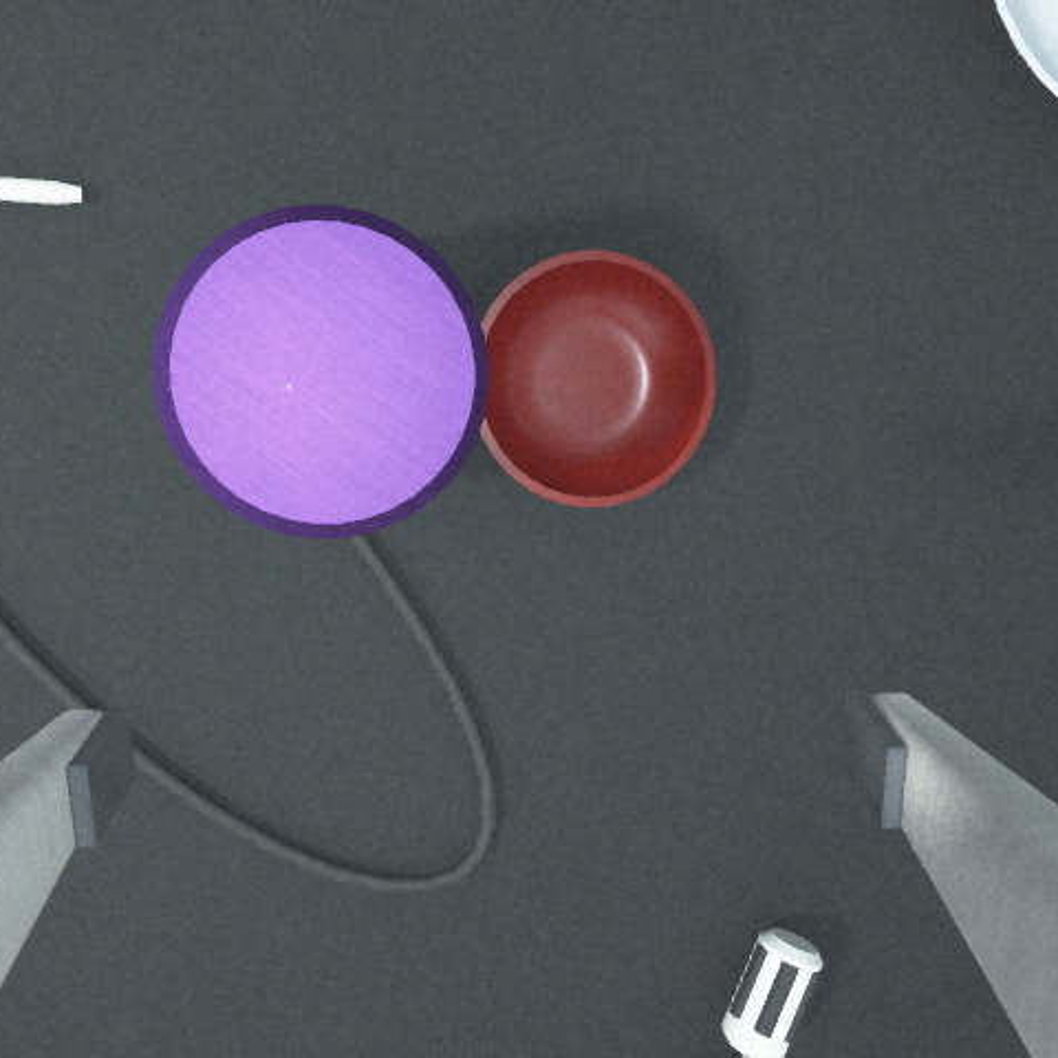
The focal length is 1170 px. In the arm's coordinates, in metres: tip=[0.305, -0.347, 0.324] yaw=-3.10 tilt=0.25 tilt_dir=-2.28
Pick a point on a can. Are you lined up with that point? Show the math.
Can: at (320, 371)
Going straight down, the gripper lands at: (367, 529)
Offset right in the picture ~ -0.016 m
Offset up in the picture ~ 0.049 m
Picture right, in the arm's axes = (cos(yaw), sin(yaw)) = (cos(-3.10), sin(-3.10)) = (-0.999, -0.042)
Picture up, in the arm's axes = (-sin(yaw), cos(yaw)) = (0.042, -0.999)
Move = offset right * picture right + offset up * picture up = -0.016 * (-0.999, -0.042) + 0.049 * (0.042, -0.999) = (0.018, -0.048) m
New position = tip + move = (0.305, -0.347) + (0.018, -0.048) = (0.323, -0.395) m
Length of the move = sqrt(0.018**2 + (-0.048)**2) = 0.051 m
Lined up (within 0.02 m)? 0.051 >= 0.02, so no
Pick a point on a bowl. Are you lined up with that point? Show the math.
Bowl: at (596, 378)
Going straight down, the gripper lands at: (367, 529)
Offset right in the picture ~ 0.075 m
Offset up in the picture ~ 0.048 m
Picture right, in the arm's axes = (cos(yaw), sin(yaw)) = (cos(-3.10), sin(-3.10)) = (-0.999, -0.042)
Picture up, in the arm's axes = (-sin(yaw), cos(yaw)) = (0.042, -0.999)
Move = offset right * picture right + offset up * picture up = 0.075 * (-0.999, -0.042) + 0.048 * (0.042, -0.999) = (-0.073, -0.051) m
New position = tip + move = (0.305, -0.347) + (-0.073, -0.051) = (0.232, -0.398) m
Length of the move = sqrt((-0.073)**2 + (-0.051)**2) = 0.089 m
Lined up (within 0.02 m)? 0.089 >= 0.02, so no
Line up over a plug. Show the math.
Plug: at (23, 190)
Going straight down, the gripper lands at: (367, 529)
Offset right in the picture ~ -0.095 m
Offset up in the picture ~ 0.102 m
Picture right, in the arm's axes = (cos(yaw), sin(yaw)) = (cos(-3.10), sin(-3.10)) = (-0.999, -0.042)
Picture up, in the arm's axes = (-sin(yaw), cos(yaw)) = (0.042, -0.999)
Move = offset right * picture right + offset up * picture up = -0.095 * (-0.999, -0.042) + 0.102 * (0.042, -0.999) = (0.099, -0.098) m
New position = tip + move = (0.305, -0.347) + (0.099, -0.098) = (0.404, -0.445) m
Length of the move = sqrt(0.099**2 + (-0.098)**2) = 0.139 m
Lined up already (within 0.02 m)? 0.139 >= 0.02, so no
